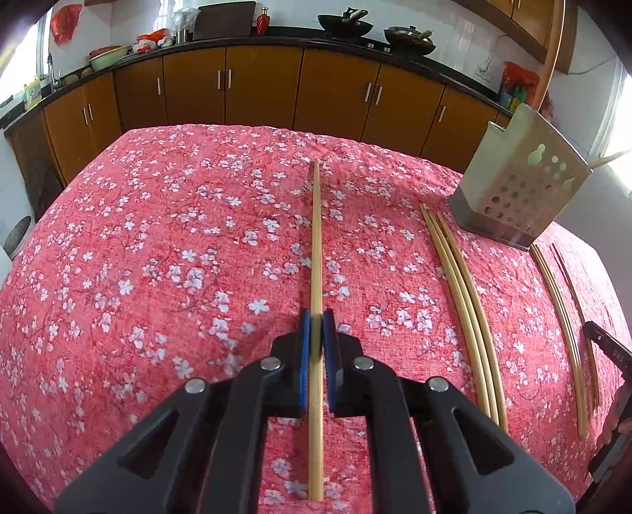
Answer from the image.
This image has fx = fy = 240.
The perforated utensil holder at (518,190) — depth in centimeters? Leave out the unit. Answer: 16.4
How far would I have to move to get from the perforated utensil holder at (518,190) to the red floral tablecloth at (166,253) in a straight line in centimeters? Leave out the unit. Answer: 29.9
Looking at this photo, what's the depth of the red floral tablecloth at (166,253) in centimeters? Leave out the unit. Answer: 14.0
Let me know the depth of the single chopstick at (316,237). Report lengths in centimeters. Leave out the unit. Answer: 16.5
Tell me the distance from the viewpoint to the surface at (358,293). Report lengths in centimeters. Leave out the unit. Answer: 14.6
Tell me the distance between the single chopstick at (316,237) and the surface at (201,274). Report lengths in centimeters. Leave out the unit. Answer: 7.9
distance from camera to the surface at (421,216) in centimeters? Leave out the unit. Answer: 21.0
What's the distance to the surface at (248,248) from the camera position in centimeters? Leave out the unit. Answer: 15.4
